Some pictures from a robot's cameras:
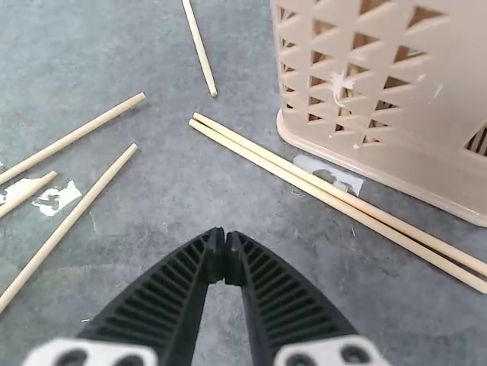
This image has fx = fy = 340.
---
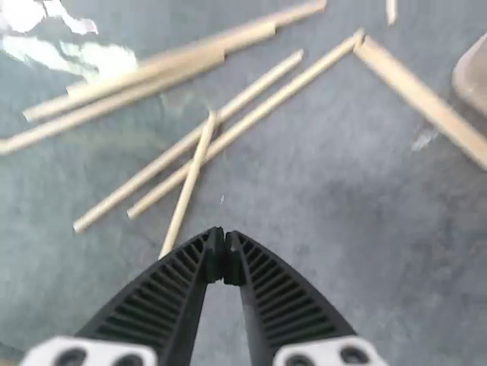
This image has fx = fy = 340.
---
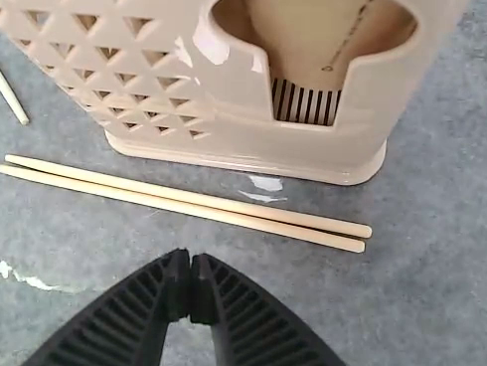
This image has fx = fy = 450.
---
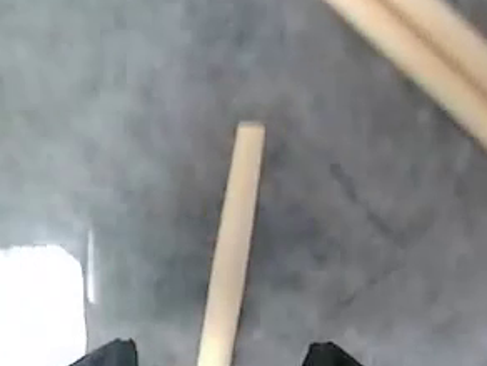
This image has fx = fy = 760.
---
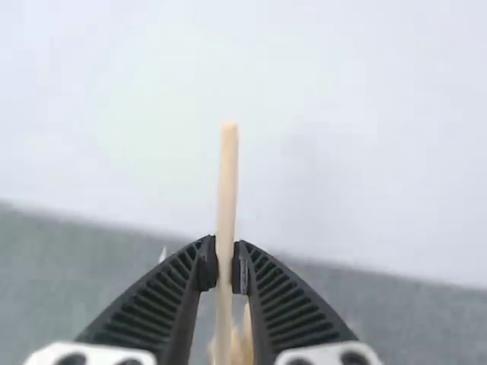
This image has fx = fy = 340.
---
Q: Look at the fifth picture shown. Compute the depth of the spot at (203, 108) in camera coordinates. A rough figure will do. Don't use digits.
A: Three hundred eighty-one millimetres.
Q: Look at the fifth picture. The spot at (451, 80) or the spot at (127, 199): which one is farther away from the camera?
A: The spot at (127, 199).
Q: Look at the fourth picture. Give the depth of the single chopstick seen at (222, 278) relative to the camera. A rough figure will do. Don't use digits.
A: One hundred thirty-five millimetres.
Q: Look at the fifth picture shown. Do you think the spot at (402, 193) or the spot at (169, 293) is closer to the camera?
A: The spot at (169, 293).
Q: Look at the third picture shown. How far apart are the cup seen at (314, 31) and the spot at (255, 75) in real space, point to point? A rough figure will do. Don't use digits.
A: Twenty-three millimetres.
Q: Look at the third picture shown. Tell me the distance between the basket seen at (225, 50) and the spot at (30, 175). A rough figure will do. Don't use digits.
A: One hundred fifty-six millimetres.
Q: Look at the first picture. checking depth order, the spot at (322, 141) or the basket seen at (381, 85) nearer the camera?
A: The basket seen at (381, 85).
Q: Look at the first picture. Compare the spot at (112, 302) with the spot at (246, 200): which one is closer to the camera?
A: The spot at (112, 302).
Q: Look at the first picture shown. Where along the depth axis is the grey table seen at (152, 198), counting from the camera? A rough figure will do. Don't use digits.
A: Two hundred twenty millimetres.
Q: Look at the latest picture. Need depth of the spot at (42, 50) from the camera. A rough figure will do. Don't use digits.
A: Three hundred fifty-two millimetres.
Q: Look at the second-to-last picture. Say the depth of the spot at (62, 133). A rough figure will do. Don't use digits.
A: One hundred twenty-eight millimetres.
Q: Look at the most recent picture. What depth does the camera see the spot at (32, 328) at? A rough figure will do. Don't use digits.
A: Three hundred eighty millimetres.
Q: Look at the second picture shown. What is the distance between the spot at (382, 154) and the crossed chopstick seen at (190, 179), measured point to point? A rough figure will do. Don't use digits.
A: One hundred twenty-three millimetres.
